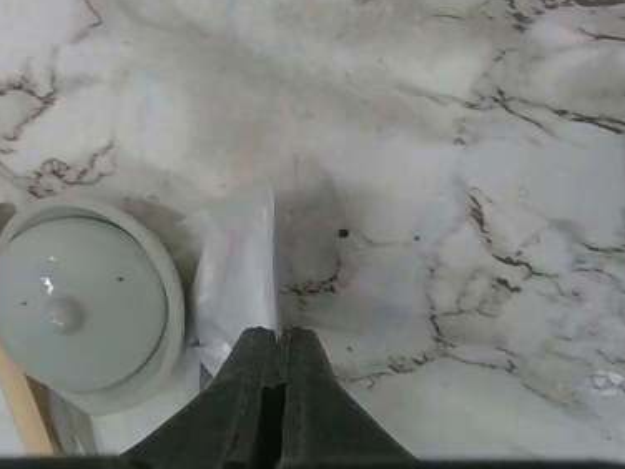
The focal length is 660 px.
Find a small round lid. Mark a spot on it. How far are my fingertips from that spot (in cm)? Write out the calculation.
Where the fingertips would meet: at (283, 346), depth ≈ 14.9 cm
Small round lid: at (87, 303), depth ≈ 18.5 cm
Forward = object depth - fingertip depth = 18.5 - 14.9 = 3.6 cm
Right of the fingertips ≈ -5.7 cm
Down from the fingertips ≈ -0.7 cm
Straight-line distance = √(forward² + right² + down²) = √(3.6² + (-5.7)² + (-0.7)²) = 6.8 cm
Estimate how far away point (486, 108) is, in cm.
16.7
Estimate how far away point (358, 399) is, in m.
0.198
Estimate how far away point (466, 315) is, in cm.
18.3
